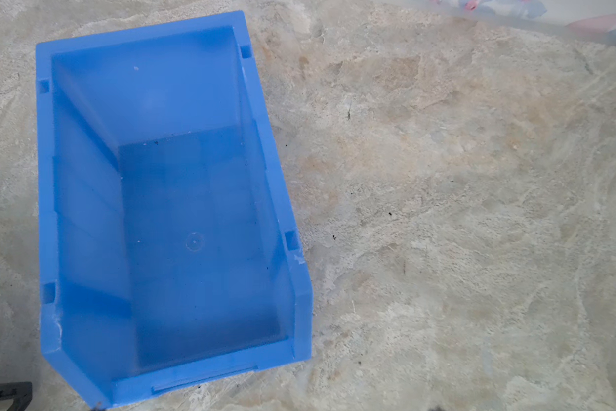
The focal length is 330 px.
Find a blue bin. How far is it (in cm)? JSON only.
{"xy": [175, 274], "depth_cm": 30.5}
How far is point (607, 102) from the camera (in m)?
0.368
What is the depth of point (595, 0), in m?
0.396
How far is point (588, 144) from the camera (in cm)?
35.3
